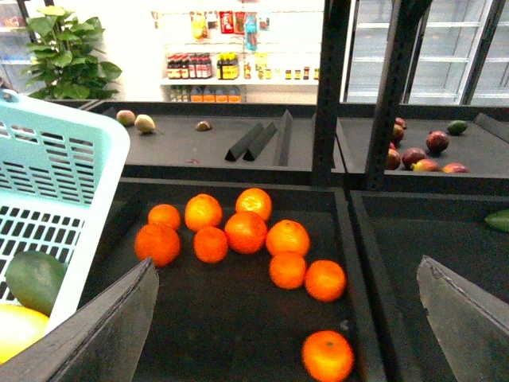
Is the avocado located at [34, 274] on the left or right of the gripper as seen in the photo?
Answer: left
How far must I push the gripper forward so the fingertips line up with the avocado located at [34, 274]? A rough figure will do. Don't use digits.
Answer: seven inches
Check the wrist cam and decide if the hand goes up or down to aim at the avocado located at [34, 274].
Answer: down
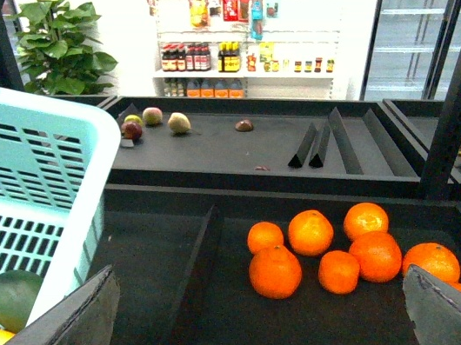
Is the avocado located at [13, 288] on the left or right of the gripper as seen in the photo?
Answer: left
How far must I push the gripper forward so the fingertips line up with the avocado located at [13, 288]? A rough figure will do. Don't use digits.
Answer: seven inches
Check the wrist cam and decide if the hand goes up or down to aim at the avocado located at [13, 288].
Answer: down
